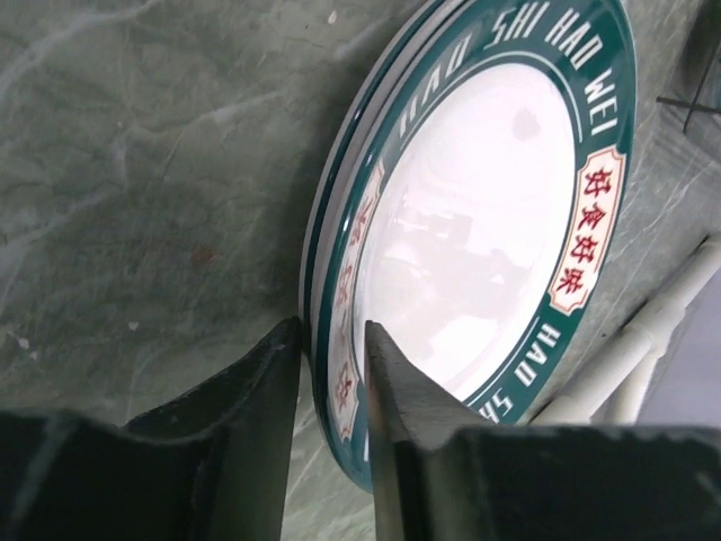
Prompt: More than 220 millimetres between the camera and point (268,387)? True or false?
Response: False.

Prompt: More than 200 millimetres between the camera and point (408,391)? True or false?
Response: False.

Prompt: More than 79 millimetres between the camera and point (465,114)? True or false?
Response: True.

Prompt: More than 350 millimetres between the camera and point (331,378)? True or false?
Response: False.

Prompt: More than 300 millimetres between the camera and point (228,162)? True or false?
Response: False.

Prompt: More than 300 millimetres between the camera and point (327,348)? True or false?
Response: False.

